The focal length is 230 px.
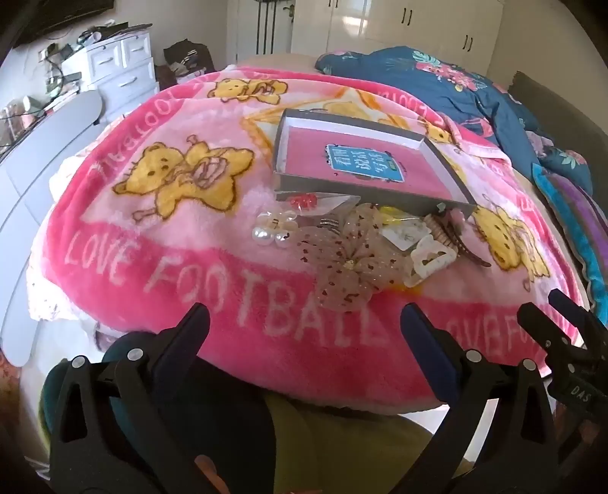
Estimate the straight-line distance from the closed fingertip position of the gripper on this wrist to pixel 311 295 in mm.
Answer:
79

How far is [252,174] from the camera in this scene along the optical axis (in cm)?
31.5

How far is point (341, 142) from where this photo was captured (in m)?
0.402

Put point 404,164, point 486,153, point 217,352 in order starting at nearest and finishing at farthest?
point 217,352, point 404,164, point 486,153

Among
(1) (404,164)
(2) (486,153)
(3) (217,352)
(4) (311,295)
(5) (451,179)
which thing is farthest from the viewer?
(2) (486,153)

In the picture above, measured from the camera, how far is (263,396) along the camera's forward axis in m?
0.171

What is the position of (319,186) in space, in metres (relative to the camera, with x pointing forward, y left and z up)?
(0.263, -0.018, 0.064)

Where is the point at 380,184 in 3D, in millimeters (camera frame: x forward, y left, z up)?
(334, -116, 88)

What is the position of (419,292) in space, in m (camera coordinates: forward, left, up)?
(0.225, -0.124, -0.054)

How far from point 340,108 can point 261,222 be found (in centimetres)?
46.0

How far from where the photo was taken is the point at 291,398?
0.181m

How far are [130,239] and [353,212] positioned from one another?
0.800 feet

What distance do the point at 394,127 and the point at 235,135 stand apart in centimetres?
31.6

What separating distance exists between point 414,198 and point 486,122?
686 mm

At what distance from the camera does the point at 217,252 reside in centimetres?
21.3

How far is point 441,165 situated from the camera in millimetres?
376

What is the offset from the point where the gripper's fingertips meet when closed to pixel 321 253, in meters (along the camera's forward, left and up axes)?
(0.074, -0.016, 0.025)

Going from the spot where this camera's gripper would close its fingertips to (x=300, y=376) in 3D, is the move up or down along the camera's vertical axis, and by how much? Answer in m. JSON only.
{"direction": "down", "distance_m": 0.076}

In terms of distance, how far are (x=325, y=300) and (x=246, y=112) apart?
443 mm

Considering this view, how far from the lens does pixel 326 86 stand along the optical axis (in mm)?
581

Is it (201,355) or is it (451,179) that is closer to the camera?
(201,355)

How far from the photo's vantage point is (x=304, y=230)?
0.212 meters

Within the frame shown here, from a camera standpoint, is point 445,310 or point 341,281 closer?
point 341,281

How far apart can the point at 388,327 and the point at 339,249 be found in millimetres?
88

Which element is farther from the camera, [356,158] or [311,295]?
[356,158]

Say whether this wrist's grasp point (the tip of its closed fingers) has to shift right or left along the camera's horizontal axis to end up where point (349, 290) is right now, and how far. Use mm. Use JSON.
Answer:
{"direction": "right", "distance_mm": 38}

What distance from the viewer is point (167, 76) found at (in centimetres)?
107.8
